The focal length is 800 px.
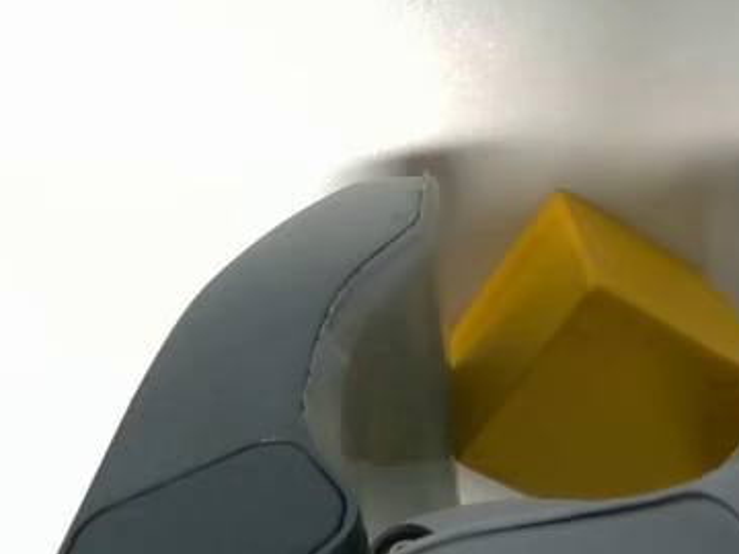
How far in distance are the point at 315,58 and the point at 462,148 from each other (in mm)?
31

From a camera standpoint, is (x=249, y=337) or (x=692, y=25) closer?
(x=249, y=337)

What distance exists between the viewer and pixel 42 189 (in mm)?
157

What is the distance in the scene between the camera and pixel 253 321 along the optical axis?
0.09 m

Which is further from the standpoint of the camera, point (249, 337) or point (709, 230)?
point (709, 230)

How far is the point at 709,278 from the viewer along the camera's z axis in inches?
6.09

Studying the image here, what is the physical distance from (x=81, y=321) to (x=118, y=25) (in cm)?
6.3

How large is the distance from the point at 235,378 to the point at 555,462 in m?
0.06

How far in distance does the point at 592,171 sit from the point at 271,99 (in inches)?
2.38

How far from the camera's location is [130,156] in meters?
0.15

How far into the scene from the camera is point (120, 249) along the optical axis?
0.532ft

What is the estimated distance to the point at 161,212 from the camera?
6.20 inches

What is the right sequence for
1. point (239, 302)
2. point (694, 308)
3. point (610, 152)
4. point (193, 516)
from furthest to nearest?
point (610, 152) → point (694, 308) → point (239, 302) → point (193, 516)

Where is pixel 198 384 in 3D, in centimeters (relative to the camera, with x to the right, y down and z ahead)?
(-1.7, 1.1, 8.4)

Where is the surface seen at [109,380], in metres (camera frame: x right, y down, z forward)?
(-0.056, 0.022, 0.178)

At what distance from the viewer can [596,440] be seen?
0.12m

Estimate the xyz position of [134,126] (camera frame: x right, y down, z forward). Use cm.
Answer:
(-4.3, -2.8, 14.9)

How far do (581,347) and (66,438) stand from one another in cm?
12.6

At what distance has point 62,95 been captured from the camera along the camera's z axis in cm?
14.7

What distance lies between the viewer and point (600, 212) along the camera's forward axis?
14.6cm

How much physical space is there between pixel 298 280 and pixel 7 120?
0.09 metres

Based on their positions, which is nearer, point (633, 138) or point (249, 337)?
point (249, 337)

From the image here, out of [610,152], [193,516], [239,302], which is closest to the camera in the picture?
[193,516]
